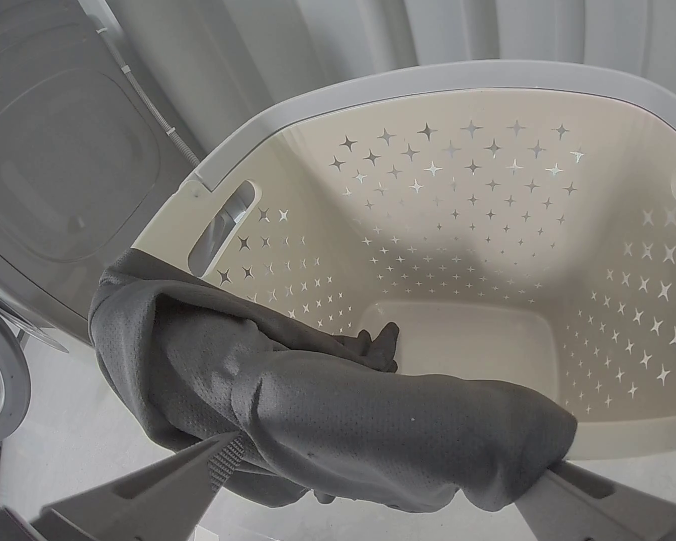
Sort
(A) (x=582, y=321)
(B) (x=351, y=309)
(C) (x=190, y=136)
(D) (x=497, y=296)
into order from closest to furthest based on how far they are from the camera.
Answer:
(A) (x=582, y=321), (D) (x=497, y=296), (B) (x=351, y=309), (C) (x=190, y=136)

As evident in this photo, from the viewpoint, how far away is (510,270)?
29.9 cm

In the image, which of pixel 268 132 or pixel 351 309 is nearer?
pixel 268 132

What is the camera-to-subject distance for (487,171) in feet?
0.73

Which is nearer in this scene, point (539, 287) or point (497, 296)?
point (539, 287)

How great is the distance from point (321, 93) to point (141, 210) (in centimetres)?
35.4

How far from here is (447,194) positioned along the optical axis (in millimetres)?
262

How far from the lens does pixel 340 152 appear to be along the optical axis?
0.892ft

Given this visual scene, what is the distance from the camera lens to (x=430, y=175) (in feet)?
0.83

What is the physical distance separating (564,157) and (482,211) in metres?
0.10

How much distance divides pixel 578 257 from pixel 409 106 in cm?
24.3

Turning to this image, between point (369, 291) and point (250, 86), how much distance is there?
0.54 meters

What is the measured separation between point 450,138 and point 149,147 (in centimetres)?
49.3

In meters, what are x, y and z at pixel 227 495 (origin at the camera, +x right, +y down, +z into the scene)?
(-0.206, 0.389, 0.341)

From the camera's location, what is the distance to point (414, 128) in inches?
8.79

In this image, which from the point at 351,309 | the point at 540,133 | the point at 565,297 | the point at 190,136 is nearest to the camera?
the point at 540,133

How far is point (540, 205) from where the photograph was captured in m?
0.22

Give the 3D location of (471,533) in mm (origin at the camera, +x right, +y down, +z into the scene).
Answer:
(165, 329, 202)

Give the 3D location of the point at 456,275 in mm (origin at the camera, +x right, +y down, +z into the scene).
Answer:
(172, 5, 355)

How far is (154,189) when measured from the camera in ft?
1.35

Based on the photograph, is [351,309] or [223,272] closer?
[223,272]

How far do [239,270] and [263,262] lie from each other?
33 millimetres

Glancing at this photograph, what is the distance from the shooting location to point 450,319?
40.3 cm
